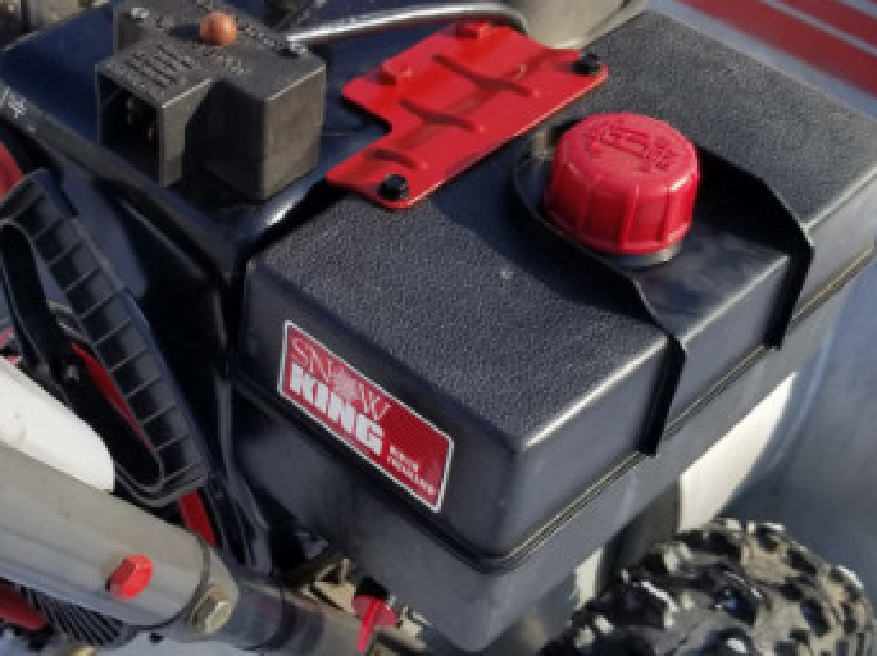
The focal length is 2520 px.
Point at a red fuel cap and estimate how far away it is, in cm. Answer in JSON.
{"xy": [624, 185], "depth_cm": 105.1}
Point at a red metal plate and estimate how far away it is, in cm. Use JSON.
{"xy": [457, 106], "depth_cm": 113.0}
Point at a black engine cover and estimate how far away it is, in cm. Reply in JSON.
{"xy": [465, 295], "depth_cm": 105.5}
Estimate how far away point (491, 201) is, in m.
1.09
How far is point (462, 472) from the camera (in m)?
1.03
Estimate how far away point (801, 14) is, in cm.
154.9
